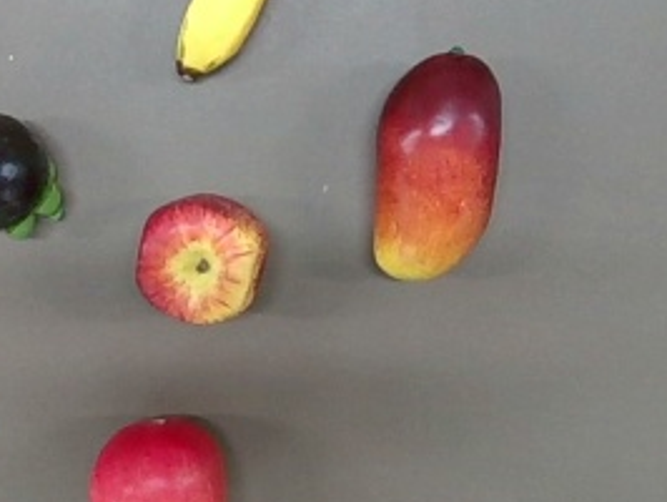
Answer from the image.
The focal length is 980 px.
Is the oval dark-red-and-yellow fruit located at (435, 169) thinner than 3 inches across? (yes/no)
yes

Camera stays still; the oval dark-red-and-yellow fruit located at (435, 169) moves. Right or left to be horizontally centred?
left

